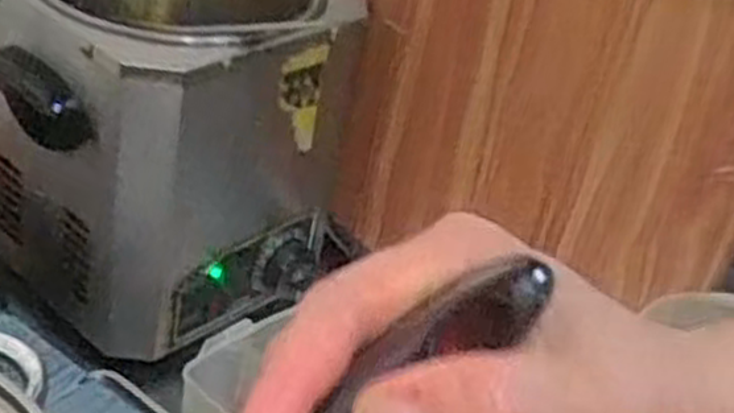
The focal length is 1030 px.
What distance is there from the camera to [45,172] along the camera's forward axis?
0.675 metres

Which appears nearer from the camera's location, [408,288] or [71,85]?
[408,288]

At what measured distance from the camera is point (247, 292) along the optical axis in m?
0.722

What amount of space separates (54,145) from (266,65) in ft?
0.496

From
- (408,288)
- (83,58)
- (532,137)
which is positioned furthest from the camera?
(532,137)

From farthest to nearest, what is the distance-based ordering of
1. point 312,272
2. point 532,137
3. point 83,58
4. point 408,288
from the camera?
point 312,272 → point 532,137 → point 83,58 → point 408,288

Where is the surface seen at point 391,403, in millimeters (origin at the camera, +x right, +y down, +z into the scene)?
(5, 42, 219)

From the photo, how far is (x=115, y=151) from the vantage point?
24.45 inches

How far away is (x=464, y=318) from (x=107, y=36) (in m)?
0.416

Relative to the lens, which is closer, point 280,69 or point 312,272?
point 280,69

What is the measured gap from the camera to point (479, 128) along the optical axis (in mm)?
667

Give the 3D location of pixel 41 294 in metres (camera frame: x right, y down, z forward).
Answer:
(-0.232, 0.063, 0.721)

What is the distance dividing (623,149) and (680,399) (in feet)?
1.455

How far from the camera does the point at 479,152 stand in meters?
0.679

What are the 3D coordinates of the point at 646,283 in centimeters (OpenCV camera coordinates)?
(20.1, 5.5, 76.0)

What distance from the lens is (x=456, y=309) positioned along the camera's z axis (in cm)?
24.0

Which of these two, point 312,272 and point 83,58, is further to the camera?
point 312,272

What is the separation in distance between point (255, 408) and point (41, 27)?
0.451 meters

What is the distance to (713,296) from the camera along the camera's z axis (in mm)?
771

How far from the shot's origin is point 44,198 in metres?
0.689

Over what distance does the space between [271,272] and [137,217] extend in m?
0.118

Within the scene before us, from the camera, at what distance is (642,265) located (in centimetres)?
75.0

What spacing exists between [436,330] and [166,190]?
434mm
